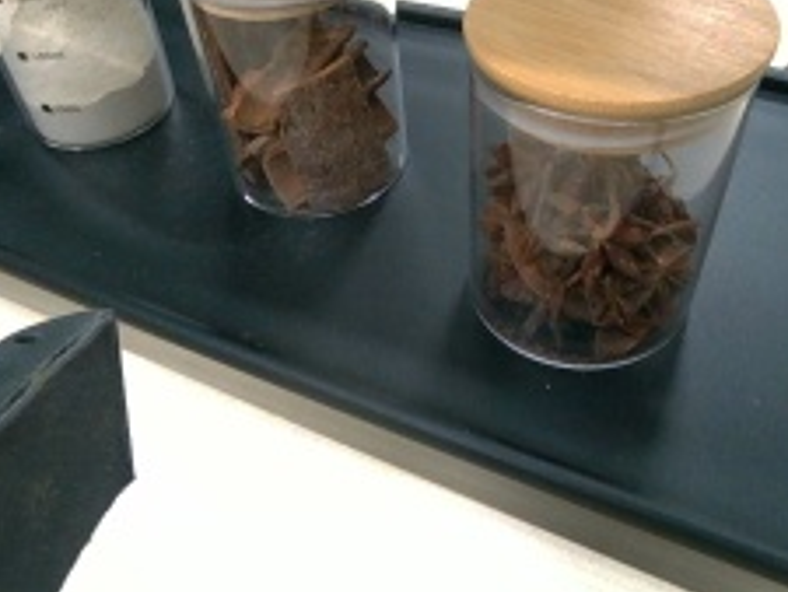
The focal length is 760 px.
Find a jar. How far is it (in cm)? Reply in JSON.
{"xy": [625, 36], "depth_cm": 16.2}
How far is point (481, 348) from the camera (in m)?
0.217
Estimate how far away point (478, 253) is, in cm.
20.9
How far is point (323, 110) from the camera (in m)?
0.231
